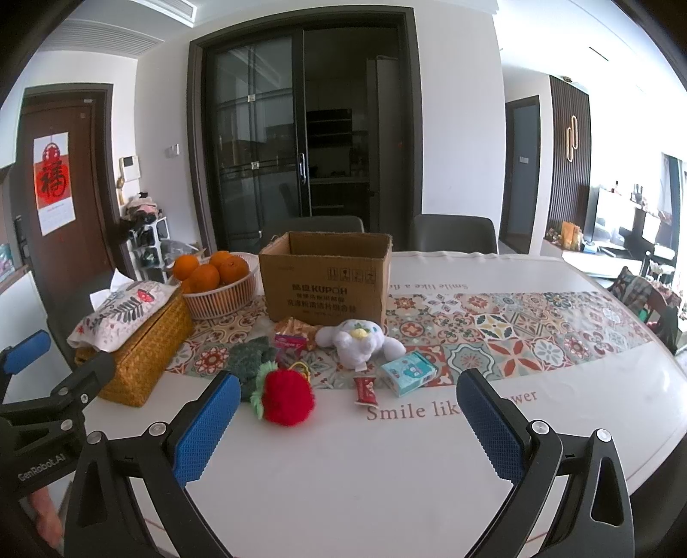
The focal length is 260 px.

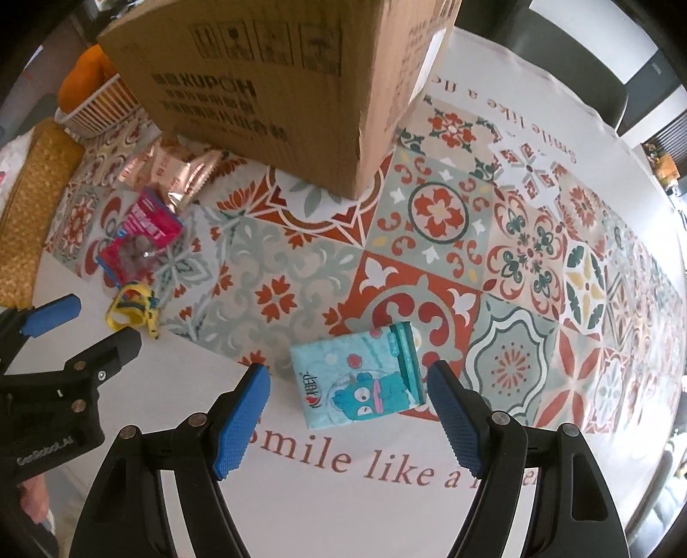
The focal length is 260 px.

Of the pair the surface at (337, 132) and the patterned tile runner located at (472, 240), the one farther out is the patterned tile runner located at (472, 240).
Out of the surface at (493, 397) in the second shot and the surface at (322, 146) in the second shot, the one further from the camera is the surface at (493, 397) in the second shot.
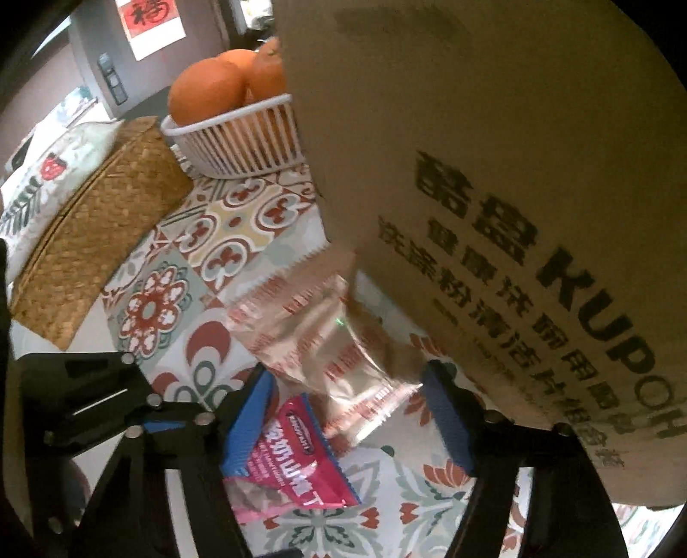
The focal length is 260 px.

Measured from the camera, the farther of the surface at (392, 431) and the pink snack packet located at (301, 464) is the surface at (392, 431).
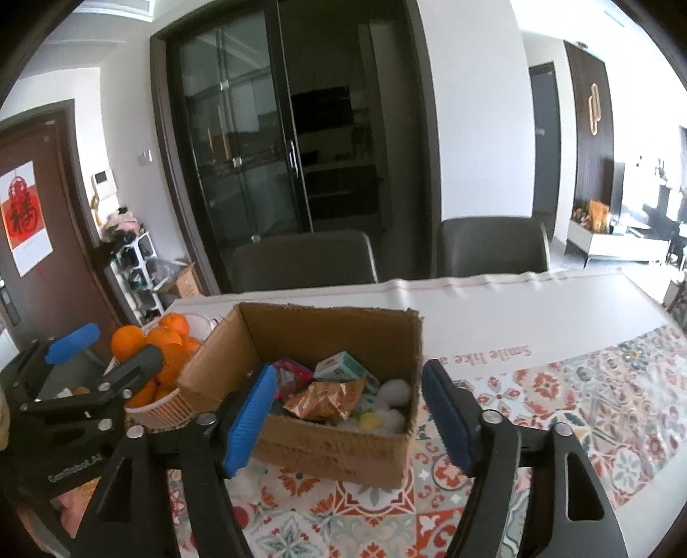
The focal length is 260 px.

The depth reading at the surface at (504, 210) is 1244 mm.
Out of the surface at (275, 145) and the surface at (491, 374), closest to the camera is the surface at (491, 374).
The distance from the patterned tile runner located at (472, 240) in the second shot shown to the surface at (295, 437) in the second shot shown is 192 mm.
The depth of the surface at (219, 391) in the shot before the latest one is 129 mm.
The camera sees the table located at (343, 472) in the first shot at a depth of 260 mm.
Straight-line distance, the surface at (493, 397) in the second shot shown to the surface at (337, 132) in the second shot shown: 203 mm.
